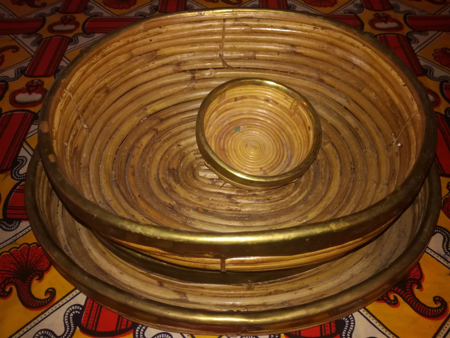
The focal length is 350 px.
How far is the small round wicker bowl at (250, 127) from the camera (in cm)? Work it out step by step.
Edge pixels: (195, 133), (321, 133)
Actual size ≈ 15.8 cm
Apparent size = 321 - 195 = 126 px
Depth = focal length * actual size / apparent size = 350 * 15.8 / 126 = 43.9 cm
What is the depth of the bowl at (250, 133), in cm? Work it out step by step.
Edge pixels: (195, 133), (321, 133)
Actual size ≈ 15.8 cm
Apparent size = 321 - 195 = 126 px
Depth = focal length * actual size / apparent size = 350 * 15.8 / 126 = 43.9 cm
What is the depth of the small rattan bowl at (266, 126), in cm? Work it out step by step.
Edge pixels: (195, 133), (321, 133)
Actual size ≈ 15.8 cm
Apparent size = 321 - 195 = 126 px
Depth = focal length * actual size / apparent size = 350 * 15.8 / 126 = 43.9 cm
